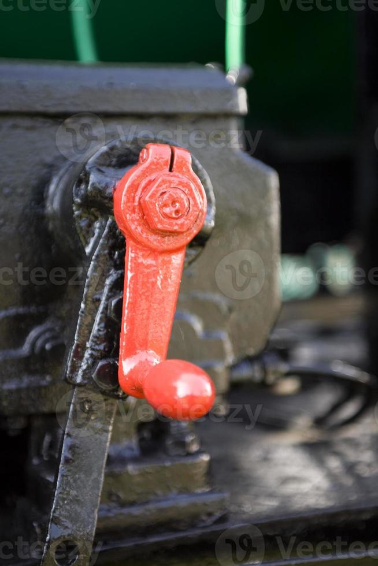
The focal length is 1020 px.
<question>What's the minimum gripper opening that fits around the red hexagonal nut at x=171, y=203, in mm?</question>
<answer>36 millimeters</answer>
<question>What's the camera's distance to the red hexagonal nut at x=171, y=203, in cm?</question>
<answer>62.5 centimeters</answer>
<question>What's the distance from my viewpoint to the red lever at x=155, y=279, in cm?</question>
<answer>64.7 centimeters</answer>
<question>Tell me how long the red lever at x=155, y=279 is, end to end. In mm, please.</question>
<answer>168 millimeters</answer>
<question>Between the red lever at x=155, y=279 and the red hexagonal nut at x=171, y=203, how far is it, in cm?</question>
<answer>5.3 centimeters</answer>
